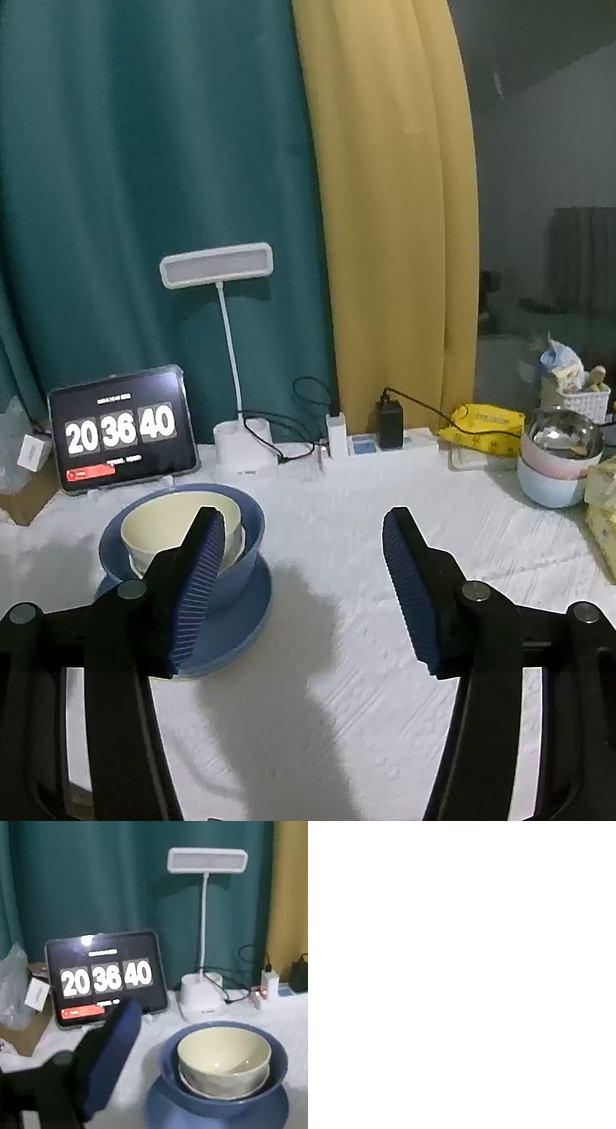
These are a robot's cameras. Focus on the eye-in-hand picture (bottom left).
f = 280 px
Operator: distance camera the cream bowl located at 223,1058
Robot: 396 millimeters
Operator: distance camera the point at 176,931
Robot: 633 millimeters
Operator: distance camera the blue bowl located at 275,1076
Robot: 324 millimeters
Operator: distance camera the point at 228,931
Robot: 641 millimeters
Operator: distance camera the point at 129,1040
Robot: 112 millimeters
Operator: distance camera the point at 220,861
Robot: 500 millimeters
